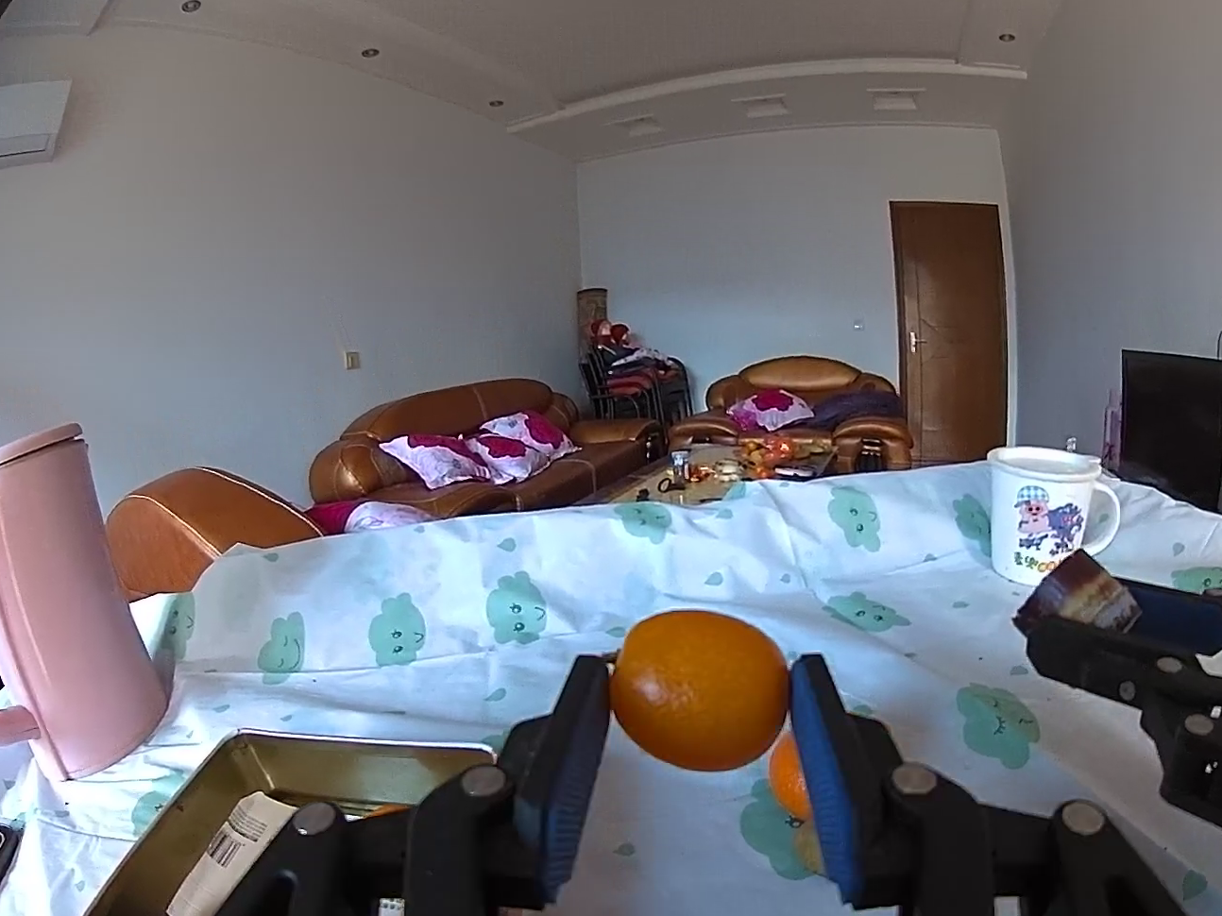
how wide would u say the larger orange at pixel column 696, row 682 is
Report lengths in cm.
3.6 cm
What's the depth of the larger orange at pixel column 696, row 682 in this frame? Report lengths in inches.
4.3 in
